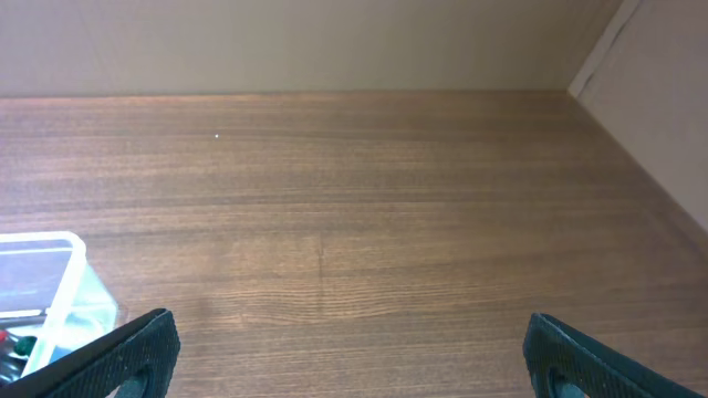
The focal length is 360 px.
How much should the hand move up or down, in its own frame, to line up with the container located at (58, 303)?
87 mm down
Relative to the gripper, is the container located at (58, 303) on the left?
yes
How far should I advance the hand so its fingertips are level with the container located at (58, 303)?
about 109 mm
